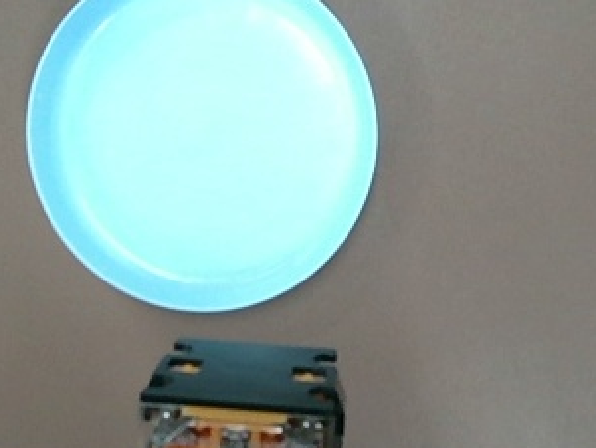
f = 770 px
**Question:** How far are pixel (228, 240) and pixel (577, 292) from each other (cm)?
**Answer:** That's roughly 19.4 centimeters.

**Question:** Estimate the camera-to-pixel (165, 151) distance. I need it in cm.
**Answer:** It's 42.3 centimeters away.

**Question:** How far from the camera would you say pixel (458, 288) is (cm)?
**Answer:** 42.6 centimeters or so.

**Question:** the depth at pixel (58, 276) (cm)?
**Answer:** That's 43.6 centimeters.

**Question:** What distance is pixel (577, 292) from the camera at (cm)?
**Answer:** It's 42.3 centimeters away.

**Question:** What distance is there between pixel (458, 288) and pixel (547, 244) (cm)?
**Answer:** About 5.3 centimeters apart.

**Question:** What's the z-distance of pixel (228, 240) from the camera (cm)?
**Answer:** 42.4 centimeters or so.

